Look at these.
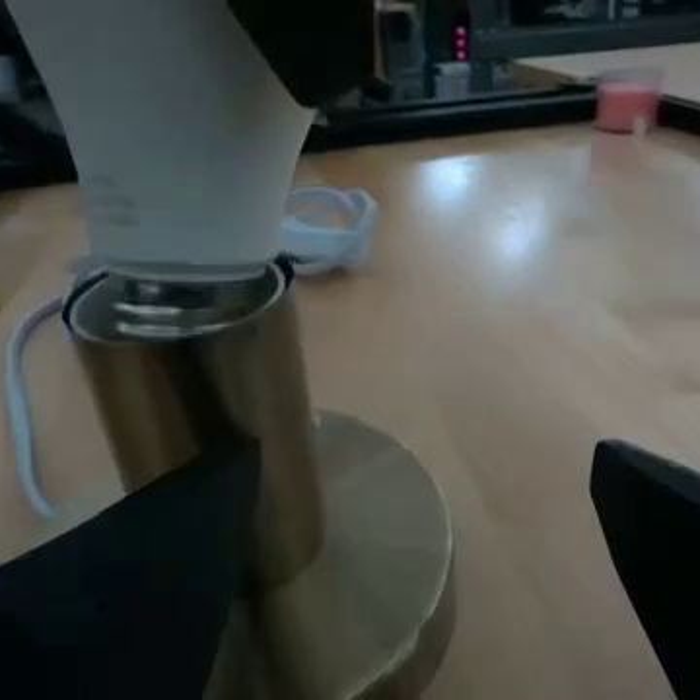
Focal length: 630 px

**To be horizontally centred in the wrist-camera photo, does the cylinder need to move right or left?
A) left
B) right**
B

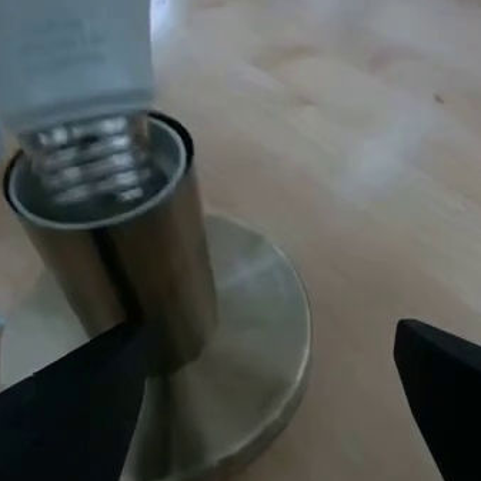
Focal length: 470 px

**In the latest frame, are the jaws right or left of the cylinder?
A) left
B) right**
B

